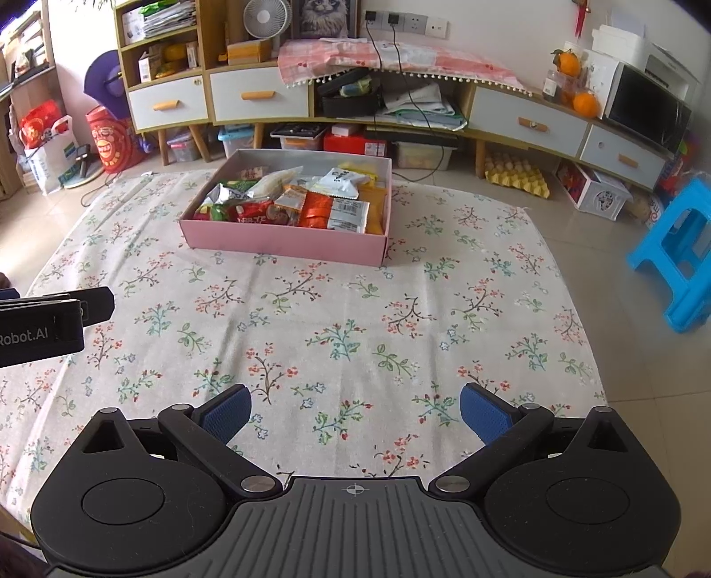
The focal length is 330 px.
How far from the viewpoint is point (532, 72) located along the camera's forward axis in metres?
0.954

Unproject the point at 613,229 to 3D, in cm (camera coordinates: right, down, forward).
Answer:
(108.9, -32.9, 106.8)

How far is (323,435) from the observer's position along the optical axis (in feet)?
0.833

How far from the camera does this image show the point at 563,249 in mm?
945

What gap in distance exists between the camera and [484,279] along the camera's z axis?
0.375 metres

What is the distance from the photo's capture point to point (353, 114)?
38.85 inches

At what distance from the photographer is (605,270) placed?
902 millimetres

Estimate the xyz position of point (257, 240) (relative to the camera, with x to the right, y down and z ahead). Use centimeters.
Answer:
(-11.3, -7.6, 36.3)

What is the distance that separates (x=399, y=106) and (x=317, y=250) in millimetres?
874

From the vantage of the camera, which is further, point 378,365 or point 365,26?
point 365,26

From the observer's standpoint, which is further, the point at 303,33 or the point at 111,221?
the point at 303,33

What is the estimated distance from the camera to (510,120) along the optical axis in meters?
0.929

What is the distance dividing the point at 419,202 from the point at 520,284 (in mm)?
190

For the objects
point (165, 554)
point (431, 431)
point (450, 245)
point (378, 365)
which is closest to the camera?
point (165, 554)

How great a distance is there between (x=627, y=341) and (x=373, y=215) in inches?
34.09

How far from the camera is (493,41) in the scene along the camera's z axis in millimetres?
898

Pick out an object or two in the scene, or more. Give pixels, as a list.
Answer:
- blue stool [680, 262]

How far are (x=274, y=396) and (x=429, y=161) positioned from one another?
1114 mm
